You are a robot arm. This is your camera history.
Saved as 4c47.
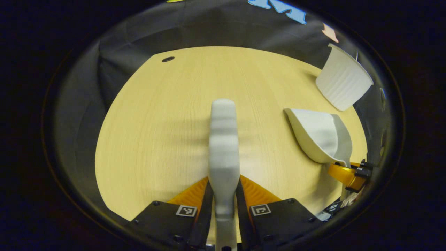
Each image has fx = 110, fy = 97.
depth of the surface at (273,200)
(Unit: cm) 7.6 cm
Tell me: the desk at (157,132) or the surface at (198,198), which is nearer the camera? The surface at (198,198)
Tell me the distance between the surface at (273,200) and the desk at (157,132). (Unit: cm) 23.8 cm
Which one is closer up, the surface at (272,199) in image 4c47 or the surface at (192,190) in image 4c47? The surface at (272,199) in image 4c47
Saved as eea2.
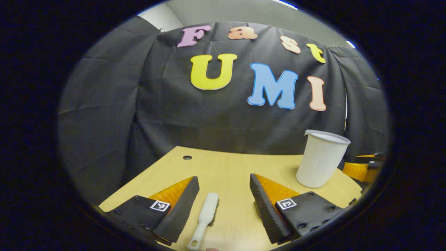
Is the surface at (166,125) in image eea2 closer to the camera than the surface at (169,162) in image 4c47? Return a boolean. False
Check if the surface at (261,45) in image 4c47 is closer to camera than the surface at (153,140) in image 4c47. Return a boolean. False
